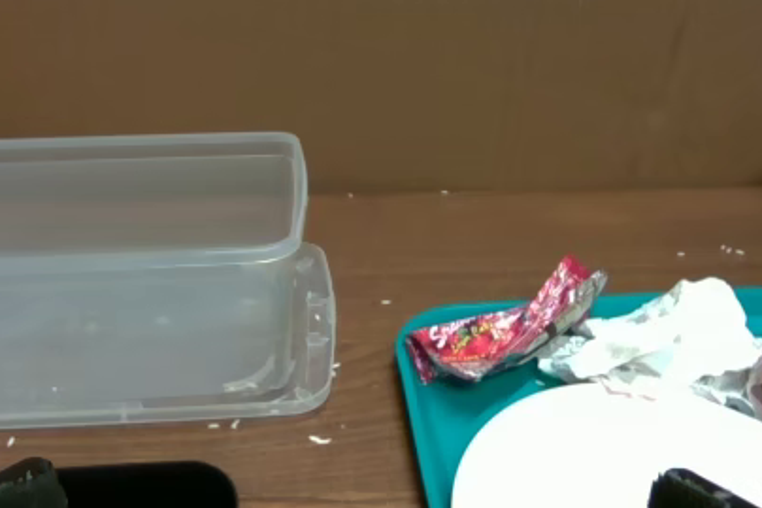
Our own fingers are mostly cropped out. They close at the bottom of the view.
Is the red snack wrapper sitting left or right of the fingertips? right
What forward distance along the gripper's pointing direction separates the fingertips from the red snack wrapper (inches)? No need to be exact. 10 in
